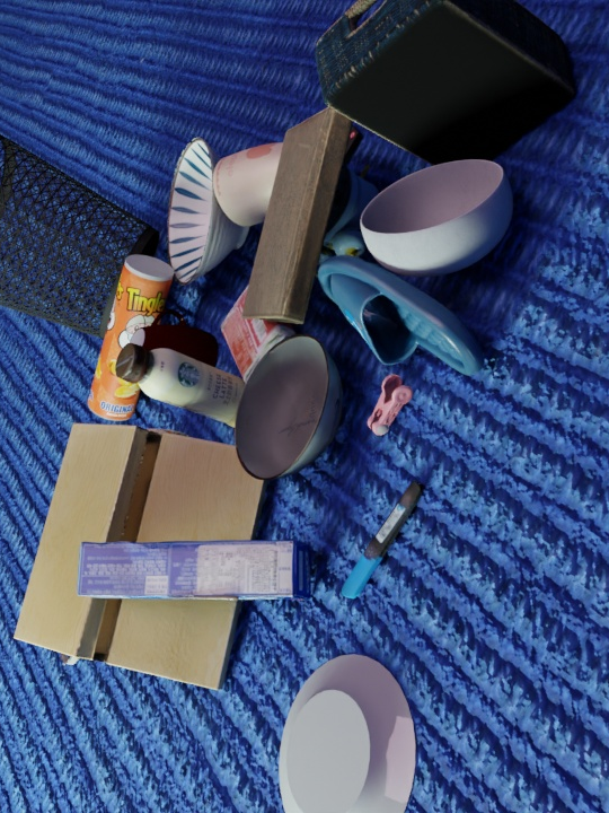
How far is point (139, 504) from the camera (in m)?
1.05
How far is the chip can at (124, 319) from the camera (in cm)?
132.5
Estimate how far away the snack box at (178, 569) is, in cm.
100.0
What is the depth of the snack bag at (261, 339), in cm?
116.1
